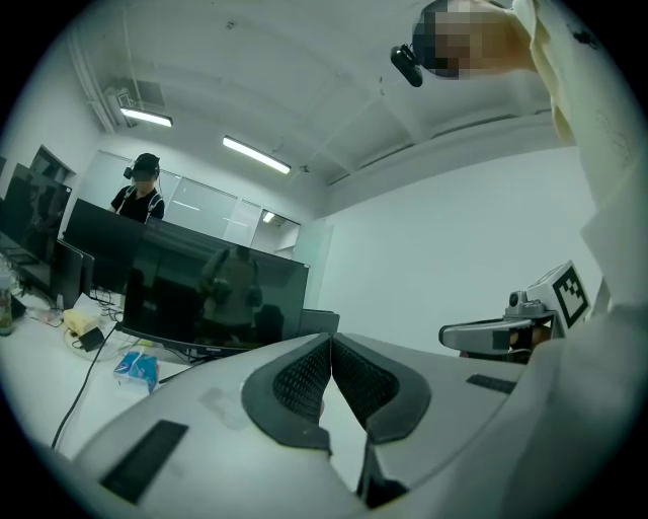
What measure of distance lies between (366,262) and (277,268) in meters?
1.516

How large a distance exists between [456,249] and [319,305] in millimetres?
1938

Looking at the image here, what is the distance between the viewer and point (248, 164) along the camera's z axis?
258.3 centimetres

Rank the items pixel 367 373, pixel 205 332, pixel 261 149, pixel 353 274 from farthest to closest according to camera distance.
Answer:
1. pixel 261 149
2. pixel 353 274
3. pixel 205 332
4. pixel 367 373

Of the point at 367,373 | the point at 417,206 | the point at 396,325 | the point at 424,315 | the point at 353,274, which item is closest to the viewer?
the point at 367,373

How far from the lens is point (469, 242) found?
3.426ft

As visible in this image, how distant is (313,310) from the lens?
2.477ft

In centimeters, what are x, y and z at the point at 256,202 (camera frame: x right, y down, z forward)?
(-136.6, -110.4, 272.6)

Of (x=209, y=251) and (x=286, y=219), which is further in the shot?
(x=286, y=219)

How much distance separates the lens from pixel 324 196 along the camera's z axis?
3.628 m

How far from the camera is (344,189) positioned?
306.2 cm

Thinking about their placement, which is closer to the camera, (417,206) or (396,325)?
(396,325)

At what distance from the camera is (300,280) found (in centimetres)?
61.1

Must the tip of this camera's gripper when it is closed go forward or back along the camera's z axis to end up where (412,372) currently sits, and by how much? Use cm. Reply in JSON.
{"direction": "back", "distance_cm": 5.9}

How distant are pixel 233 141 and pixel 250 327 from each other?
8.507 ft

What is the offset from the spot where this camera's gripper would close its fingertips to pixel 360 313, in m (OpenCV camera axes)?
(0.395, 0.596, 1.610)

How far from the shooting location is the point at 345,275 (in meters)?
2.119

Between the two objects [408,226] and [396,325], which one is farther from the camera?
[408,226]

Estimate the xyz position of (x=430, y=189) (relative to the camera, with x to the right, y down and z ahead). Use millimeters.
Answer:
(1195, -802, 1469)

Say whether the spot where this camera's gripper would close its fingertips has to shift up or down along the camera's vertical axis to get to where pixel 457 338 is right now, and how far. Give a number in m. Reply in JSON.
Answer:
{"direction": "down", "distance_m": 0.035}

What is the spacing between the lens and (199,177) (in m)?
2.079

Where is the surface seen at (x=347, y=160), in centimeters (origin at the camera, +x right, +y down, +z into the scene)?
(42.2, -197.6, 275.2)

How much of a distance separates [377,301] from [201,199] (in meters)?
3.194

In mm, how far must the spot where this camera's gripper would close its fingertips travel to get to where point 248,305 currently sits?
466

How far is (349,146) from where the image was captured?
2.454 meters

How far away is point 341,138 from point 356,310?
9.273 ft

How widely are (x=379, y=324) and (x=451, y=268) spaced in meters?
0.900
